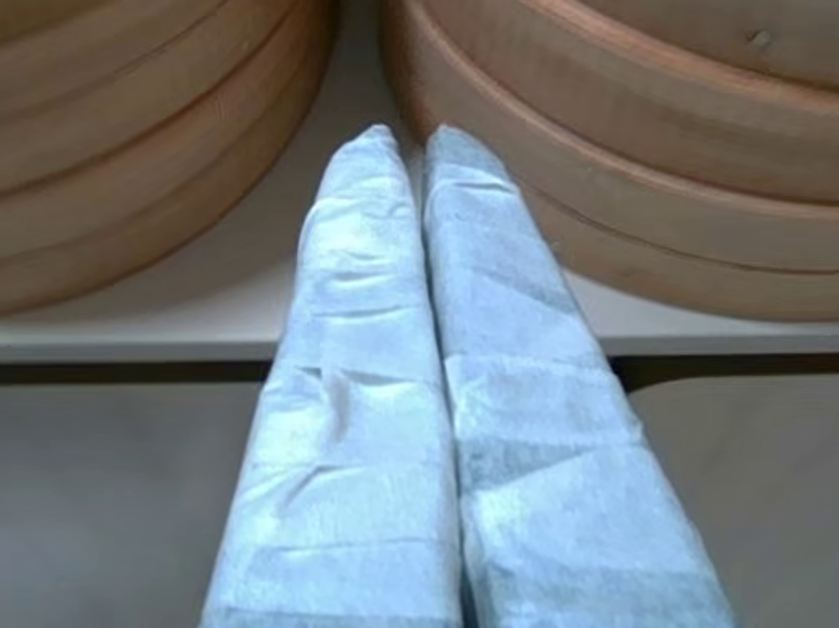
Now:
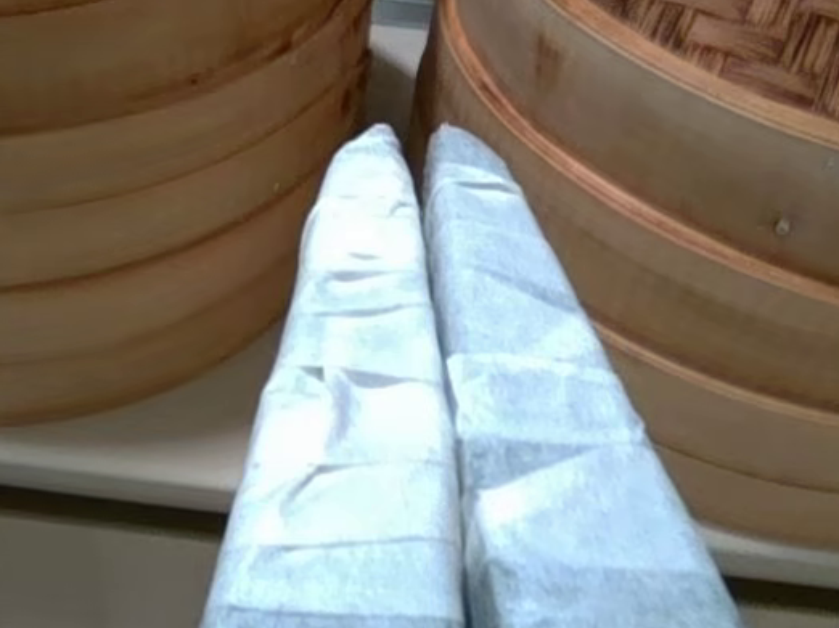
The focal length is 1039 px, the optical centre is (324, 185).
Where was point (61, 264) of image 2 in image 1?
[43, 166]
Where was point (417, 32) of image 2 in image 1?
out of view
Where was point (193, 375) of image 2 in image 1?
[198, 234]
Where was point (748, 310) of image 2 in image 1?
[731, 122]
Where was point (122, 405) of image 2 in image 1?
[135, 274]
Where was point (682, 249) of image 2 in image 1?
[659, 71]
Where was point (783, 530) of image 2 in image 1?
[783, 309]
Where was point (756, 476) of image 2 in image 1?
[753, 266]
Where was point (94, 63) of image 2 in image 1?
out of view
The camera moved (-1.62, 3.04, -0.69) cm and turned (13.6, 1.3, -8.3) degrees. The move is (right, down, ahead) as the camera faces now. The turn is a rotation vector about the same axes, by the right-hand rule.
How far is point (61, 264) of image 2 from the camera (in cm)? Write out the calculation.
Same point in image 1: (43, 166)
Lens distortion: small
With the camera's turn undone = (43, 166) rotated by (-13.6, -1.3, 8.3) degrees = (-1, 372)
Parallax in y = 372 - 264 = 108 px
Pixels from centre = 372 - 185 = 187 px
Depth = (focal length × move down - pixels from centre × move ahead) / parallax = (1039 × 3.04 - 187 × (-0.69)) / 108 = (3158.56 - (-129.03)) / 108 = 3287.59 / 108 = 30.4 cm
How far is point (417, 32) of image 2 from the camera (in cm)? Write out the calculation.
Same point in image 1: out of view, so can't triangulate
Estimated depth ≈ 52.5 cm
